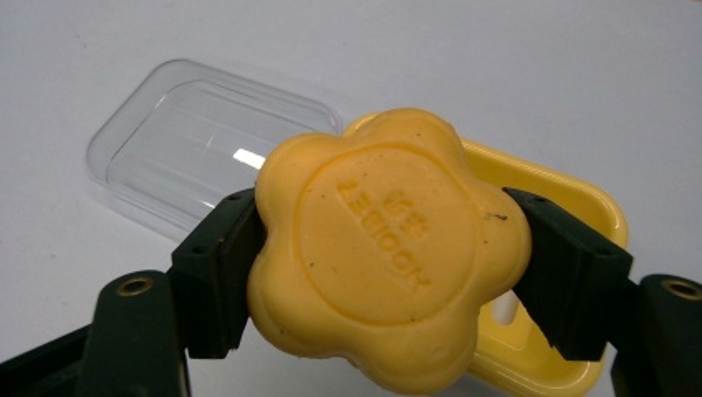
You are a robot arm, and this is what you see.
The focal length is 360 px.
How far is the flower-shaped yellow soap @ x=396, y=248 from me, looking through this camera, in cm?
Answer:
6.7
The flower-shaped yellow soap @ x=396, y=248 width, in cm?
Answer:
5.6
